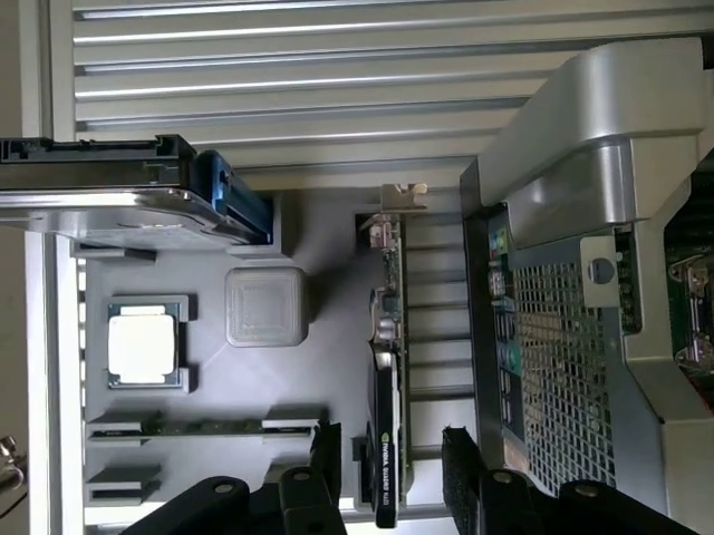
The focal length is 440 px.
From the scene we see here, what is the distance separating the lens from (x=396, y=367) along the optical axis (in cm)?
22.2

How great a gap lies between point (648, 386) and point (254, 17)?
325 mm

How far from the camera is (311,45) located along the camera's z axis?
0.311 meters

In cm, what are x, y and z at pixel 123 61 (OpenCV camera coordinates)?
(-16.7, -15.1, 31.2)

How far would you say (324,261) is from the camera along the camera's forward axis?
0.975 feet

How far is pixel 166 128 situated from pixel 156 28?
0.075 meters

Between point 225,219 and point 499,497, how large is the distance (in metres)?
0.162

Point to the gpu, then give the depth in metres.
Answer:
(385, 368), 0.219 metres

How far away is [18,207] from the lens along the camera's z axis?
6.10 inches

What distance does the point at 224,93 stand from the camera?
31.0cm

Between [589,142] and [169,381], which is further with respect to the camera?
[169,381]

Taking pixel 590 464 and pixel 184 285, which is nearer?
pixel 590 464

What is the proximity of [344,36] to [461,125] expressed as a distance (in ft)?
0.345

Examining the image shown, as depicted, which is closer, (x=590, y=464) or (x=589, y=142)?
(x=589, y=142)

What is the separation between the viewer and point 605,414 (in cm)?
15.8

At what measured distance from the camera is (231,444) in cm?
28.8

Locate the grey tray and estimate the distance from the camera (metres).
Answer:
(335,262), 0.297 metres

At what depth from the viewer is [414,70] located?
310 millimetres

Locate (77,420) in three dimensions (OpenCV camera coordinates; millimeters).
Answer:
(-193, 103, 300)
